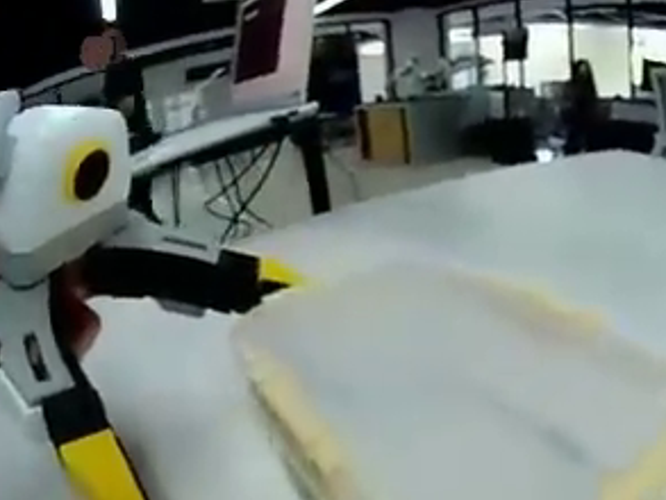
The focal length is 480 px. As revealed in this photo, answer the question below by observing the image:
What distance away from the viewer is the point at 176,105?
4.824 m

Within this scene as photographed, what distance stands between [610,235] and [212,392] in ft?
1.316

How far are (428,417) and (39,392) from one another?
183mm

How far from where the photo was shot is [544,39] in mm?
4750

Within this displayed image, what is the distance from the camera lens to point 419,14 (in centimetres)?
562.5

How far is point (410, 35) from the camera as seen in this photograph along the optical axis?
569.6 centimetres

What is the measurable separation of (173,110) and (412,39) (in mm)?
2991

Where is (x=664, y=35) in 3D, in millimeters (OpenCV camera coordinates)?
(3087, -2391, 3667)

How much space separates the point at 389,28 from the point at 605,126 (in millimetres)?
3093

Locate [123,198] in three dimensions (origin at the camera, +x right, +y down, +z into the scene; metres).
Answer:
(-0.099, -0.028, 0.212)

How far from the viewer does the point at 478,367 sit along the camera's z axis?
261 millimetres

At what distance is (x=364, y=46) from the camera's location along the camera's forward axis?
5738mm

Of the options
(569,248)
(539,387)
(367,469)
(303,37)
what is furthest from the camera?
(303,37)

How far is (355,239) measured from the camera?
530 mm

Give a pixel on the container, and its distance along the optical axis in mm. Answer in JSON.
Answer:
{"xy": [464, 414], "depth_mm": 226}

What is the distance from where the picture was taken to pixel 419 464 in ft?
0.656

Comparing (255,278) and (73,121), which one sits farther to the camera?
(255,278)

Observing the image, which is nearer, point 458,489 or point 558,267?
point 458,489
